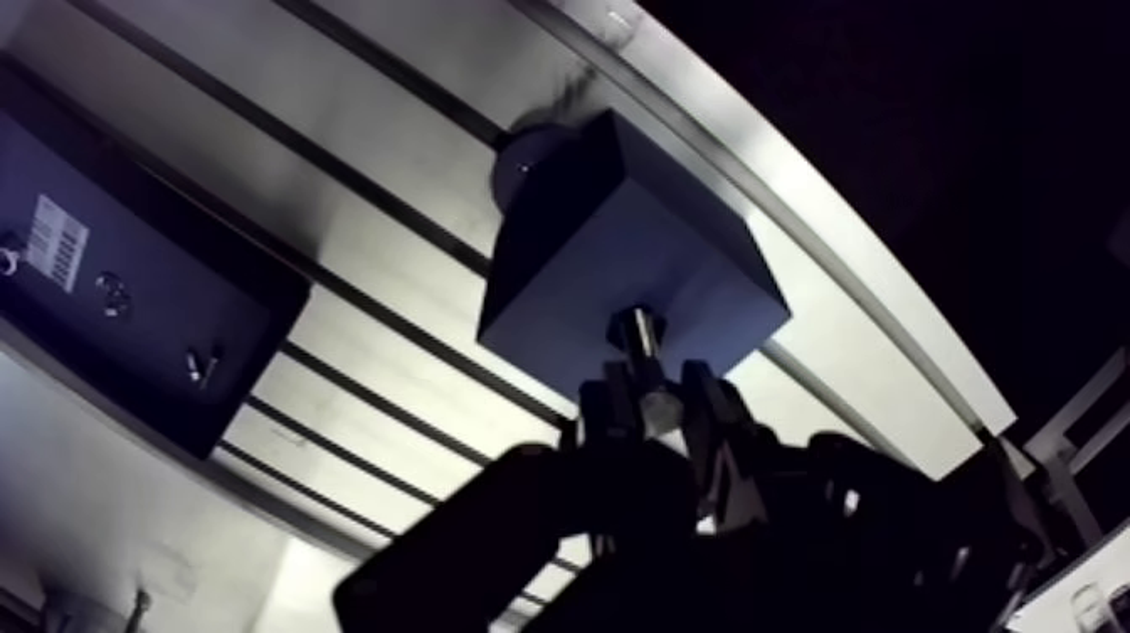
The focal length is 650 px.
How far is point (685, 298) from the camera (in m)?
0.198
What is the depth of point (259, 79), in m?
0.227
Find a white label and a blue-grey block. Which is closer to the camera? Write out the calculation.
White label: pixel (56, 243), depth ≈ 26.4 cm
Blue-grey block: pixel (621, 238), depth ≈ 18.6 cm
Compare the depths: 18.6 < 26.4
Closer to the camera: blue-grey block
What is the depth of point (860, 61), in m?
1.061
